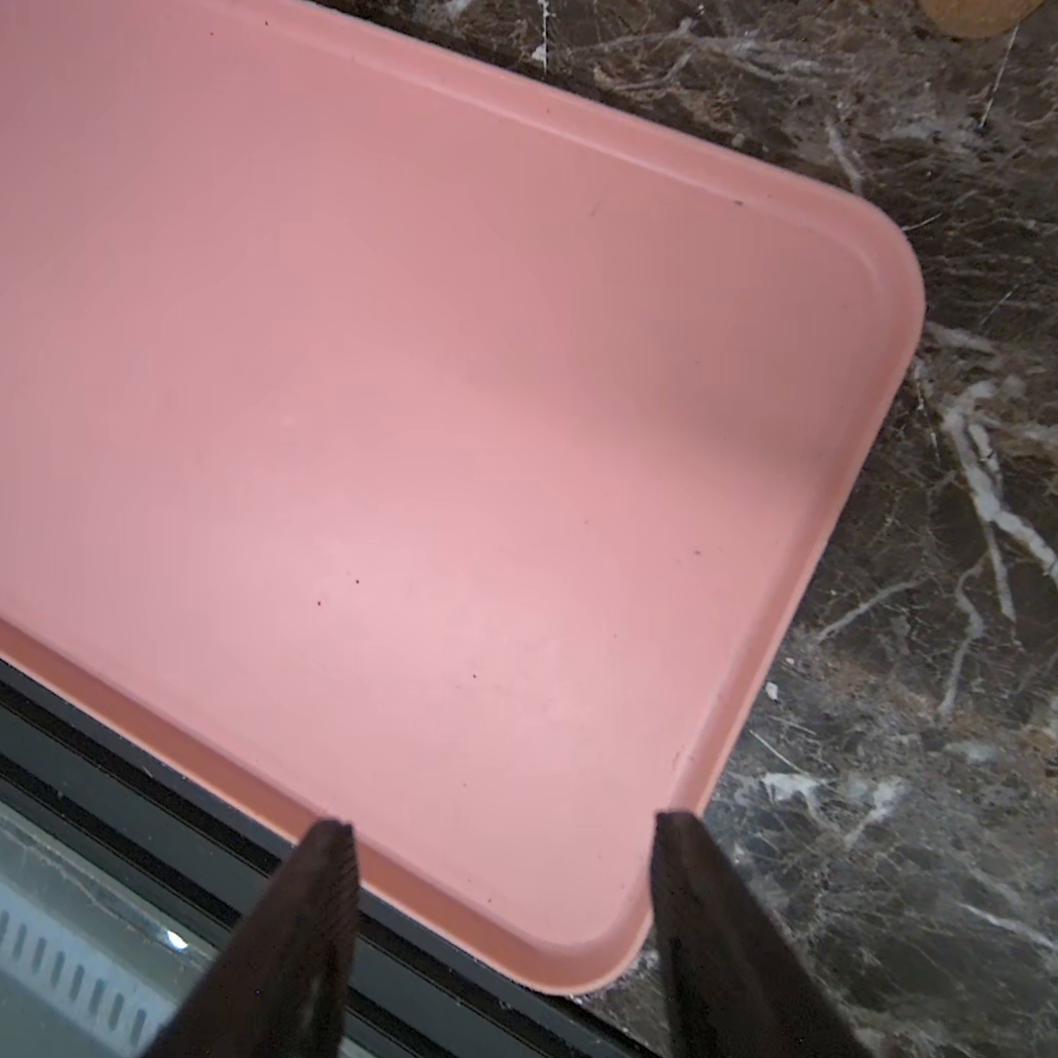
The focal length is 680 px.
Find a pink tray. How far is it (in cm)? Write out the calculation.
Location: (375, 399)
Endpoints: (163, 759), (482, 64)
Apparent span = sqrt((482 - 163)**2 + (759 - 64)**2) = 765 px
True span ~ 27.4 cm
Depth = focal length * true span / apparent span = 680 * 27.4 / 765 = 24.4 cm
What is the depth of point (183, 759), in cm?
27.1
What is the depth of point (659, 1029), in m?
0.243
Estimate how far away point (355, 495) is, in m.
0.256
